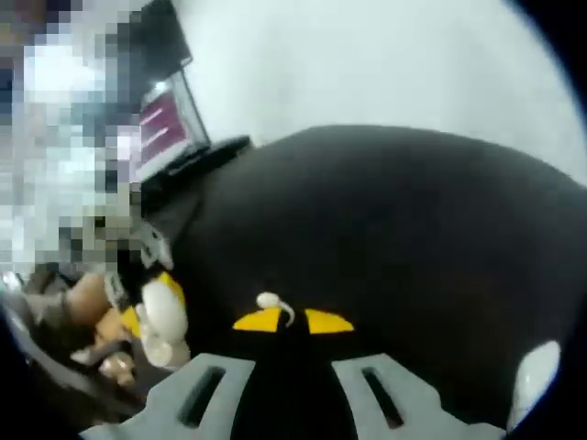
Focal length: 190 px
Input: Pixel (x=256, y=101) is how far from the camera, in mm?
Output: Roughly 882 mm.
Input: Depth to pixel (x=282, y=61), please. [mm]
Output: Approximately 587 mm.
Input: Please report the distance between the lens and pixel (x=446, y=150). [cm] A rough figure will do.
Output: Its depth is about 25 cm.
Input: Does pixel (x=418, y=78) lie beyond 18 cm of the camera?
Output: yes
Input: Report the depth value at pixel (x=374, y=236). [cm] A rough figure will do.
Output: Depth: 16 cm.
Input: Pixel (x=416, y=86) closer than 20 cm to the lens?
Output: no
